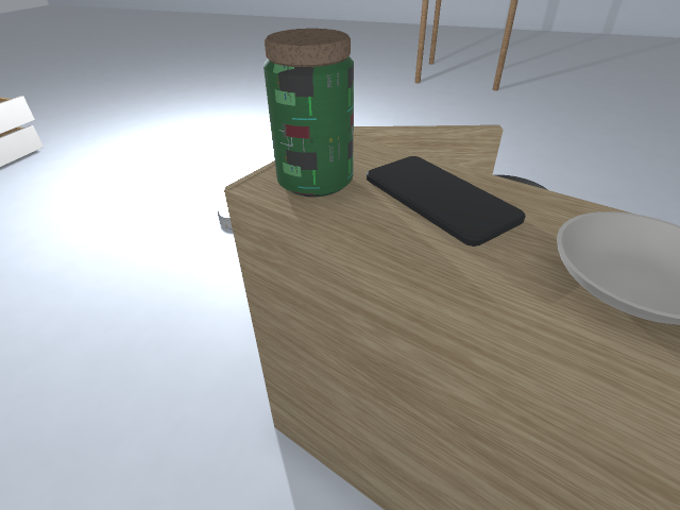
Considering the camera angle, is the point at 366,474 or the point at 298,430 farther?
the point at 298,430

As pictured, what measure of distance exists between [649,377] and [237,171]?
1293 millimetres

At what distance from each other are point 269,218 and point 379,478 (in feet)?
1.215

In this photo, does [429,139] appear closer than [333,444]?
Yes

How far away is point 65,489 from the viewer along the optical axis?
0.601m

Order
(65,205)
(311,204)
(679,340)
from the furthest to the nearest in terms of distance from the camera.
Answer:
(65,205) → (311,204) → (679,340)

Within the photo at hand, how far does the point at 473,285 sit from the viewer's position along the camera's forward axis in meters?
0.290

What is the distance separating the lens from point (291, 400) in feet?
1.866

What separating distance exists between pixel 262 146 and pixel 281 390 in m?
1.138

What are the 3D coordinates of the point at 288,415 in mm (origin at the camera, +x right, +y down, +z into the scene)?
(-75, 236, 607)

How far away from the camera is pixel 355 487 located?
0.594 meters

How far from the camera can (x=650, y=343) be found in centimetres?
24.8

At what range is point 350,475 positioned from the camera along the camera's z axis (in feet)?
1.914

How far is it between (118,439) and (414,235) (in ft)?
1.990

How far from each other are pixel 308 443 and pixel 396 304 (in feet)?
1.252

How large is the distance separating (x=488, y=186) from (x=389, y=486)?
1.268 feet

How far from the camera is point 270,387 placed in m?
0.591

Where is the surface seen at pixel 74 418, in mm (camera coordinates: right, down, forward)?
(-439, 270, 688)

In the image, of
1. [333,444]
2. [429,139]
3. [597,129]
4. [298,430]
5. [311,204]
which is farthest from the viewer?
[597,129]

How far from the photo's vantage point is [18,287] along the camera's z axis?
0.941 meters

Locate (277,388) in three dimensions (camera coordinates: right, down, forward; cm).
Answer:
(-8.6, 18.5, 57.7)

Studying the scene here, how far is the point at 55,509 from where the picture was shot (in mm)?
580
